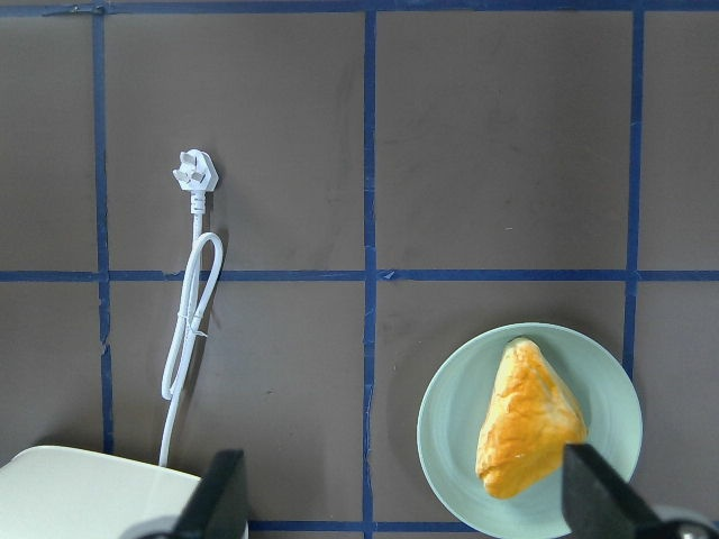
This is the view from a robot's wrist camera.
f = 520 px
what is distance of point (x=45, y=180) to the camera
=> 48 cm.
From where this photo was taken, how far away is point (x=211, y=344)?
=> 48 cm.
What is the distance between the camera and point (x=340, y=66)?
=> 46 cm.
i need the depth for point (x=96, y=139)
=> 47 cm.
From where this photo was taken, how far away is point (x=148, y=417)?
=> 49 cm.
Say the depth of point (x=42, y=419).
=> 49 cm.
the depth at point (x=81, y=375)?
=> 49 cm.
